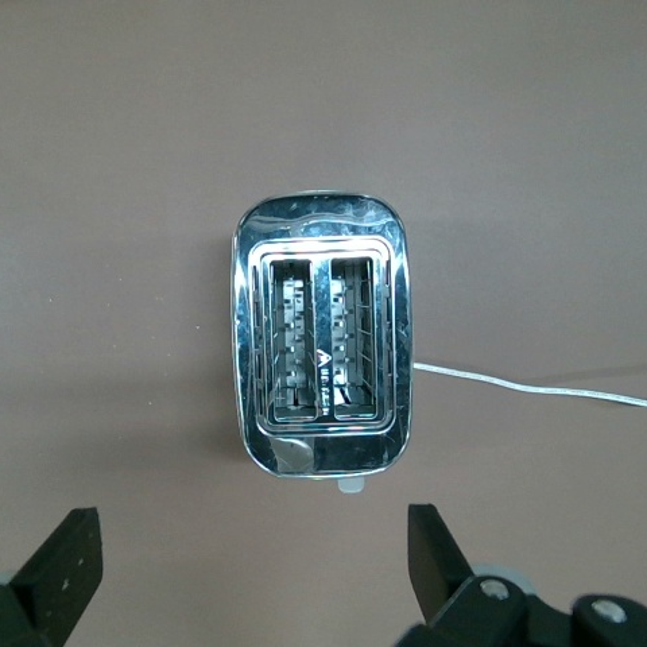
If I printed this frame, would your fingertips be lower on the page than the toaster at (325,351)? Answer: Yes.
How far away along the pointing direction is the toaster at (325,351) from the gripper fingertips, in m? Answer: Close to 0.29 m.
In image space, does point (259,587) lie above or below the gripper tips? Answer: In the 2D image, point (259,587) is below the gripper tips.
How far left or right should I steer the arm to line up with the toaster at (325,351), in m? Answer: Best guess: 0.04 m to the right.
